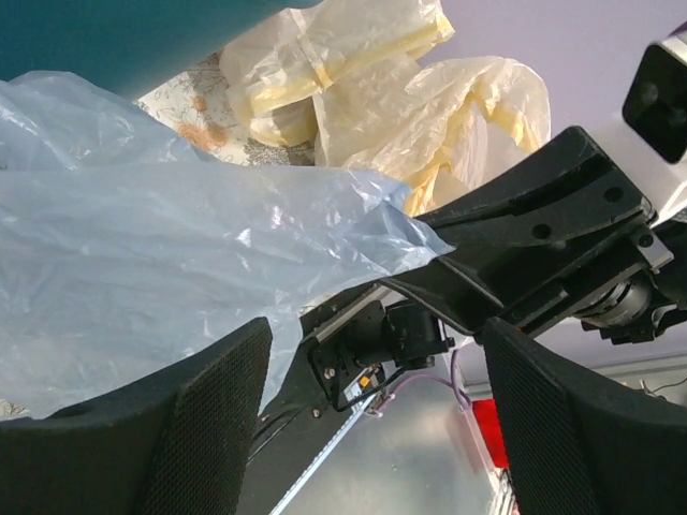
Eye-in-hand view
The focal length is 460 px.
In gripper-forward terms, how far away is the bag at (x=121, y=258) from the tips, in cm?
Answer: 2.7
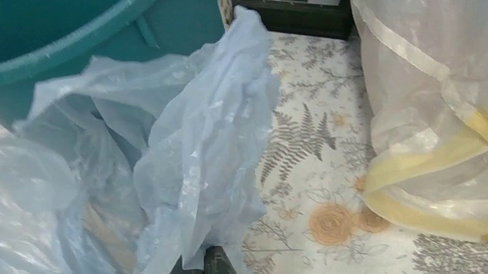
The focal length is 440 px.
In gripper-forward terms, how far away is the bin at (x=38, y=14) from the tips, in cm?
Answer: 31.7
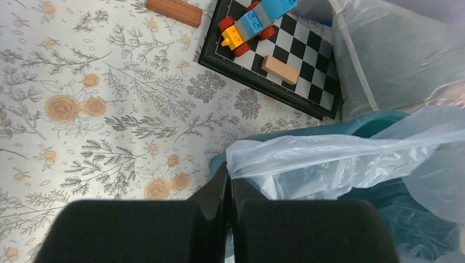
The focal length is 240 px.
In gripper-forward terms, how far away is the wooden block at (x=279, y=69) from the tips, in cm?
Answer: 29.0
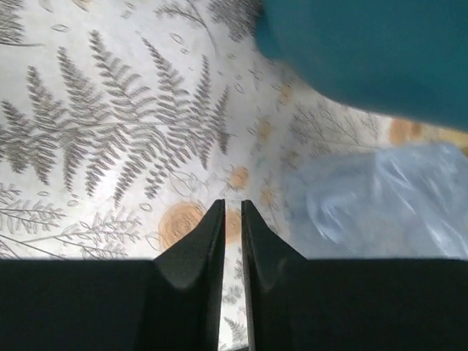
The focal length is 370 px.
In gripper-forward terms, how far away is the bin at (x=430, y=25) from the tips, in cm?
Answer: 6.1
